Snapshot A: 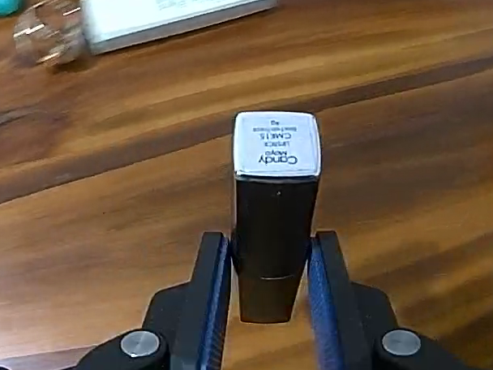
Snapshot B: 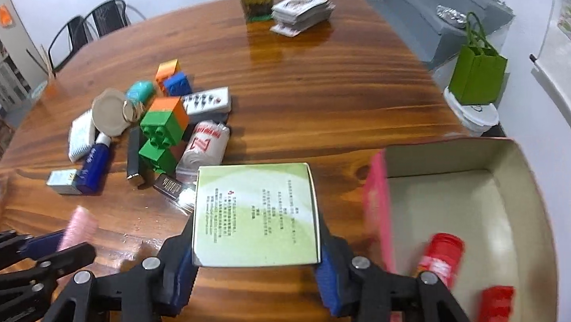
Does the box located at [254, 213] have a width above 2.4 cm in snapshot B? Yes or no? Yes.
